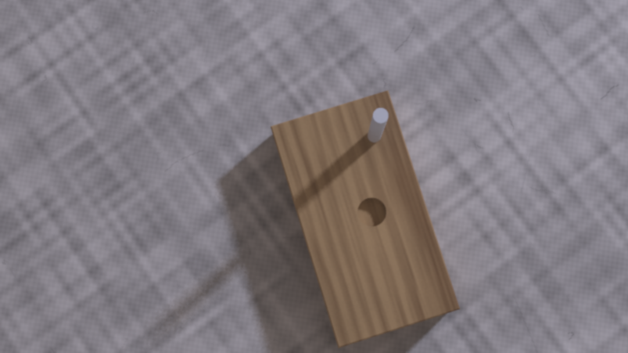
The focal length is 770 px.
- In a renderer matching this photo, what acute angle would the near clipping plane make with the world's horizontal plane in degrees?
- 7 deg
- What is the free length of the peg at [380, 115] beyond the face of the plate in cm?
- 3.9 cm
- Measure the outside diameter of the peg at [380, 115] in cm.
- 0.5 cm
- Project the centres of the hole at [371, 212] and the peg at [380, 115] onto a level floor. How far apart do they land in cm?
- 2.8 cm
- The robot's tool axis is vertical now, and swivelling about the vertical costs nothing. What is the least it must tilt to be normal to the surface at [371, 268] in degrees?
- 0 deg
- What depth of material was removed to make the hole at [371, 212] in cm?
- 0.3 cm
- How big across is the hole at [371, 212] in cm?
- 1.1 cm
